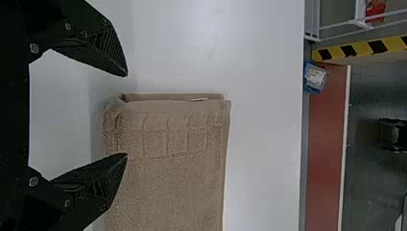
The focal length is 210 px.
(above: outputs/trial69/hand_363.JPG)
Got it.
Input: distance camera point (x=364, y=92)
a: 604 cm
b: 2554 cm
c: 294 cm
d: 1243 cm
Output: c: 294 cm
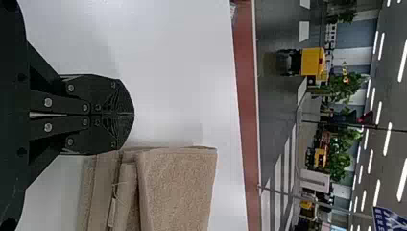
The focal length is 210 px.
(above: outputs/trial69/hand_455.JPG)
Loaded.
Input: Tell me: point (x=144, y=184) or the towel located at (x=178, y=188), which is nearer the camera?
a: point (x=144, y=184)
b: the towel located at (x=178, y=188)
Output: a: point (x=144, y=184)
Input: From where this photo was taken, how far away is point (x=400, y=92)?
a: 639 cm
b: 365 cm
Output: a: 639 cm
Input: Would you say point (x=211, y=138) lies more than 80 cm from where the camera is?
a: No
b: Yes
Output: a: No
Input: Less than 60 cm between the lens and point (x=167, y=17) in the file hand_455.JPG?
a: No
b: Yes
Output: b: Yes
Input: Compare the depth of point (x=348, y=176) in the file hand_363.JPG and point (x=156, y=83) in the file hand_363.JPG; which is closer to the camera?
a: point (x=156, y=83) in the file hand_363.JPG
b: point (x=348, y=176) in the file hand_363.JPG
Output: a: point (x=156, y=83) in the file hand_363.JPG
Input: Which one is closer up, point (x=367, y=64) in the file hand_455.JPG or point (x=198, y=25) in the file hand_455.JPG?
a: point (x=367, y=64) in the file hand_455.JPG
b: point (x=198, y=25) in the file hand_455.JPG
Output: b: point (x=198, y=25) in the file hand_455.JPG
